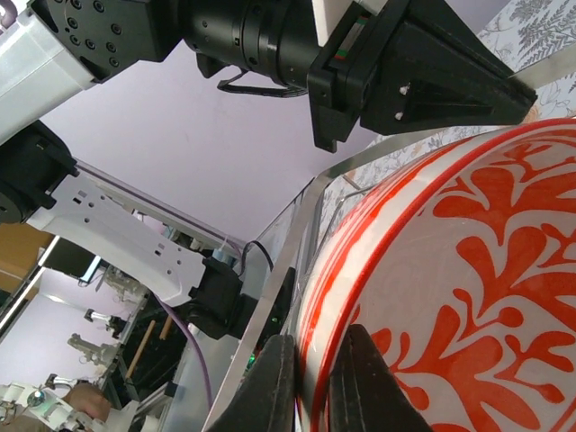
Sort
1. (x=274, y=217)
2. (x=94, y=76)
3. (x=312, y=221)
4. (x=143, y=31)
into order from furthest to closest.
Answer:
1. (x=274, y=217)
2. (x=312, y=221)
3. (x=94, y=76)
4. (x=143, y=31)

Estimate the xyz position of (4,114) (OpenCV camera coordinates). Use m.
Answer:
(-0.232, -0.083, 0.322)

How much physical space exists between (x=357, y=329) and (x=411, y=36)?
15.7 centimetres

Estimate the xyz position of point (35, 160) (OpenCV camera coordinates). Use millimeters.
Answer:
(-257, -56, 400)

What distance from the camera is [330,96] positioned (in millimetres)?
191

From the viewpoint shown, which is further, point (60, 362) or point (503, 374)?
point (60, 362)

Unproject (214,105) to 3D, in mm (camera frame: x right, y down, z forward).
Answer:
(-129, -194, 687)

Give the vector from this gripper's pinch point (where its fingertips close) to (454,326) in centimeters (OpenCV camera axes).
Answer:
(5.4, 0.5, 4.0)

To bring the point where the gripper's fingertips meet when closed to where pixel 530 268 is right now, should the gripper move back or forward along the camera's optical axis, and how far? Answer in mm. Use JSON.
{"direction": "forward", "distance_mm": 31}

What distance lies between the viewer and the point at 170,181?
0.841 m

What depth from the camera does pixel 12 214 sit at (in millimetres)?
391

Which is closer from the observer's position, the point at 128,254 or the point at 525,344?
the point at 525,344

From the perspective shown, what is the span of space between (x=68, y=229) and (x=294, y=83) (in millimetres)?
321

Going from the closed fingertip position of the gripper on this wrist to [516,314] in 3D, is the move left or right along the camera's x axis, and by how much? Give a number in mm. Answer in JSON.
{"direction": "right", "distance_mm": 73}

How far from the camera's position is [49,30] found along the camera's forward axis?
25.5cm

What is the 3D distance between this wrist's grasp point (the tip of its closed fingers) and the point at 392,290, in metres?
0.043

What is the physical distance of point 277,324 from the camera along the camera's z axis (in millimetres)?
547

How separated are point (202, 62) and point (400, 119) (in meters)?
0.144

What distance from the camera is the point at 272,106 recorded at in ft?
2.203

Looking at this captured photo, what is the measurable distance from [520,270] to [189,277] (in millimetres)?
426

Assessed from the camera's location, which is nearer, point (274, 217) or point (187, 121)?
point (187, 121)

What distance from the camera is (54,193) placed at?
40.9cm

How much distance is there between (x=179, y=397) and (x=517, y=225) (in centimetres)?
93.5

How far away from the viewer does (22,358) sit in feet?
10.107

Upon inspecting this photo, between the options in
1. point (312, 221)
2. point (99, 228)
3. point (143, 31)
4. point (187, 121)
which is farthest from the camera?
point (187, 121)

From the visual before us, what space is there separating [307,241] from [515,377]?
519 mm

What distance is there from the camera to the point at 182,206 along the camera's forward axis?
89.5cm
